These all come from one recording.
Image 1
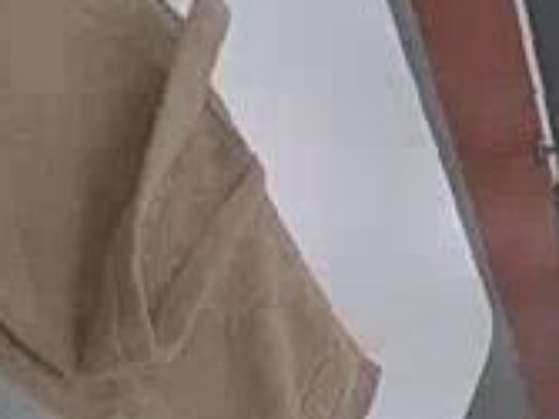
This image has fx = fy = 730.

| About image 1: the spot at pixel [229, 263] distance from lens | 39 cm |
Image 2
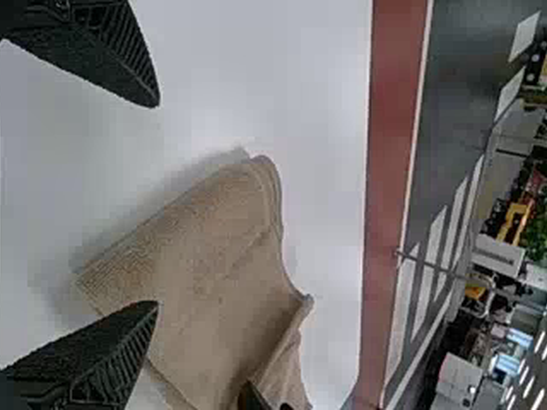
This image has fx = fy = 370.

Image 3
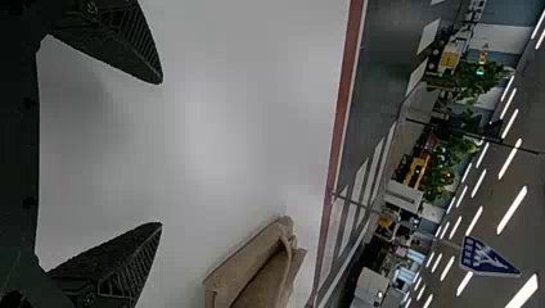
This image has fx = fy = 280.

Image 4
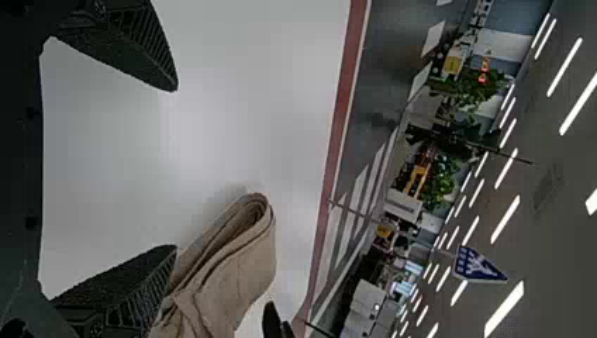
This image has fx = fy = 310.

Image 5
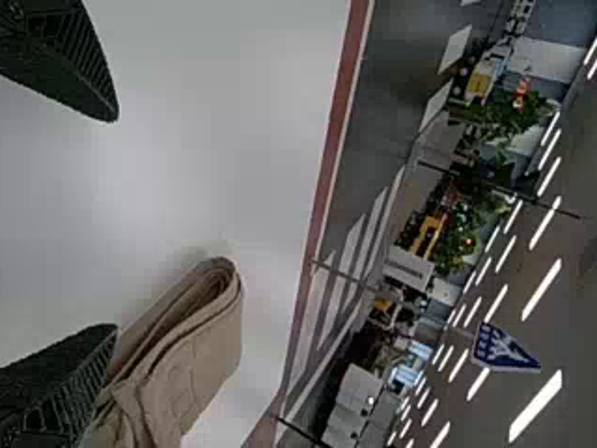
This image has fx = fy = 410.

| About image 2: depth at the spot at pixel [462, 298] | 759 cm |
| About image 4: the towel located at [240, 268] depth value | 42 cm |
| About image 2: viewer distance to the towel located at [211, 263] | 31 cm |
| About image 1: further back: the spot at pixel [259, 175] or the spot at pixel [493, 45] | The spot at pixel [493, 45] |
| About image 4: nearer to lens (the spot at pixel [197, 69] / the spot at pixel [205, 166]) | The spot at pixel [197, 69] |
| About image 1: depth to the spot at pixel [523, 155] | 318 cm |
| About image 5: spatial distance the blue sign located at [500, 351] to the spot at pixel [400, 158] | 309 cm |
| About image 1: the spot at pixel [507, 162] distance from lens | 302 cm |
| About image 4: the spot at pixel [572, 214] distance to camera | 376 cm |
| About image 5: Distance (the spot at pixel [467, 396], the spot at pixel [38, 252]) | 769 cm |
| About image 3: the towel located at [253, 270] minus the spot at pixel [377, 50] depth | -293 cm |
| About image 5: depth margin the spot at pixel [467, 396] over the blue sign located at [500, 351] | 367 cm |
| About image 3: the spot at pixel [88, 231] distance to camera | 20 cm |
